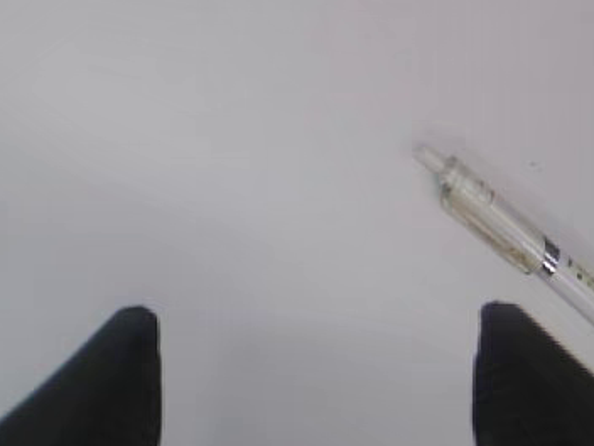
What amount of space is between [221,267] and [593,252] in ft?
0.438

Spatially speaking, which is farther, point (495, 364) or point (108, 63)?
point (108, 63)

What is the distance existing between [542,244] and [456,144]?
0.045m

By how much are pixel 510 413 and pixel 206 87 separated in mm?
196

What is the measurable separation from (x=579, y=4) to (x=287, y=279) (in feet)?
0.479

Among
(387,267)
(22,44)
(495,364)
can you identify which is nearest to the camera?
(495,364)

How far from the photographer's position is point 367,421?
0.950 feet

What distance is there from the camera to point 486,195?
0.285 m

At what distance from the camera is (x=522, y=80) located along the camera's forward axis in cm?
29.6

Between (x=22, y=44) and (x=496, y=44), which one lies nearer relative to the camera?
(x=22, y=44)

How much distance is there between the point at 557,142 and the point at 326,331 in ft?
0.352

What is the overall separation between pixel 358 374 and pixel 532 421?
195 millimetres

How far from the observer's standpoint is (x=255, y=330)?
283 mm

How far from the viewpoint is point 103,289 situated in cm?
27.5

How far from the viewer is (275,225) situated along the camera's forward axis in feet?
0.929

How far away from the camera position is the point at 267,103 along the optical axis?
0.282 m

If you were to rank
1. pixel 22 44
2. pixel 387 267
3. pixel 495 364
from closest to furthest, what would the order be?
pixel 495 364, pixel 22 44, pixel 387 267

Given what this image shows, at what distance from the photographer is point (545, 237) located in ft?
0.961

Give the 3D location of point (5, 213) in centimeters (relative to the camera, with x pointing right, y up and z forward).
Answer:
(-9.3, 0.3, 27.0)

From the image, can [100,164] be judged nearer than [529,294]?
Yes

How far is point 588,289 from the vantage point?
0.291 metres

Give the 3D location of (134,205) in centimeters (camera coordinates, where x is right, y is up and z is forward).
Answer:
(-5.4, 0.6, 27.6)

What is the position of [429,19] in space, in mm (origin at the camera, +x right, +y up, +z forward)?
(47, 72, 290)
